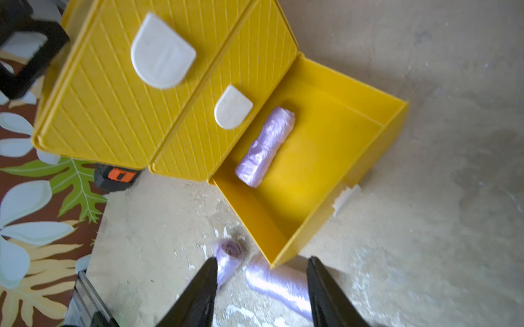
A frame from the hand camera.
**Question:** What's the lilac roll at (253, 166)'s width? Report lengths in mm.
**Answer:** Roughly 33 mm.

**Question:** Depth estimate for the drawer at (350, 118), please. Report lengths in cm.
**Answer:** Around 23 cm.

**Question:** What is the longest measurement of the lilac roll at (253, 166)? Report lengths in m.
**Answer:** Roughly 0.11 m.

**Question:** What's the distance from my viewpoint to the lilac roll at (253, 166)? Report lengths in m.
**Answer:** 0.25 m or so.

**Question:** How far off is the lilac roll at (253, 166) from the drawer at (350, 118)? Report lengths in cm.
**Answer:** Looks like 14 cm.

